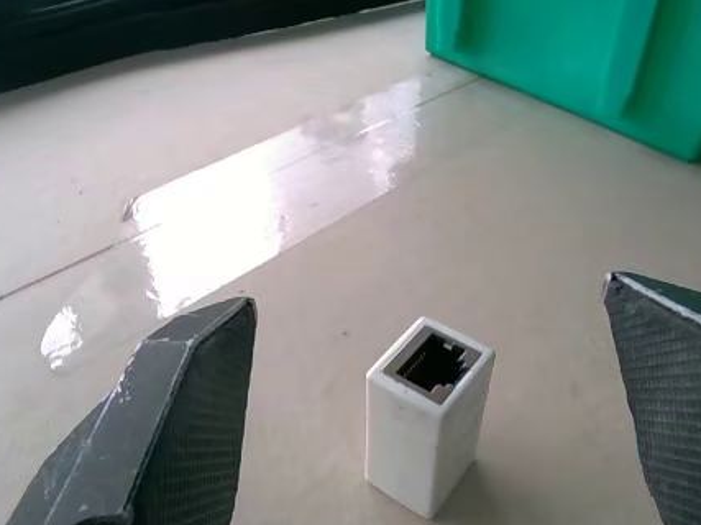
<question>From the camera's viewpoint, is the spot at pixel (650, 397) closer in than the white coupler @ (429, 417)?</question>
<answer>Yep.</answer>
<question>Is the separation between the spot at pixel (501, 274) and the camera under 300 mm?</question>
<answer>Yep.</answer>
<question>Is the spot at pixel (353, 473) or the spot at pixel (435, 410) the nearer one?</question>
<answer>The spot at pixel (435, 410).</answer>
